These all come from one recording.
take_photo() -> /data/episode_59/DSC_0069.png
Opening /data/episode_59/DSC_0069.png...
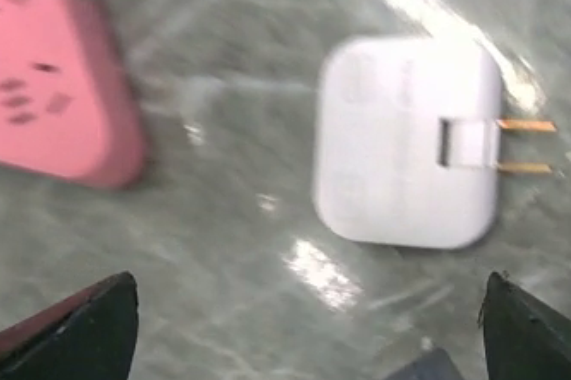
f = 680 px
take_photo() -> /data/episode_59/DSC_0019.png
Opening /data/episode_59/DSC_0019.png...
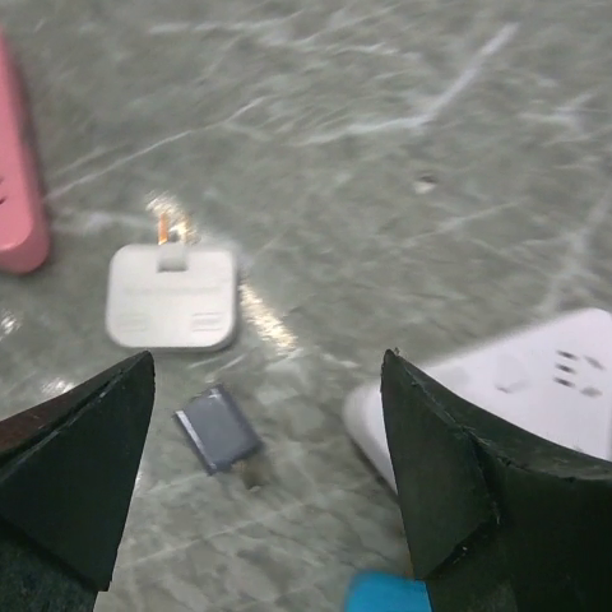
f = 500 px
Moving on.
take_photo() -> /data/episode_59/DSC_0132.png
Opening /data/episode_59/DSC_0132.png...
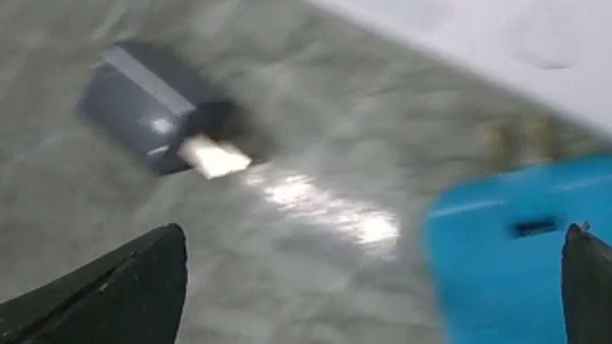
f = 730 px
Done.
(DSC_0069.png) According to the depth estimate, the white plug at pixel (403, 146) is 8.2 inches from the camera.
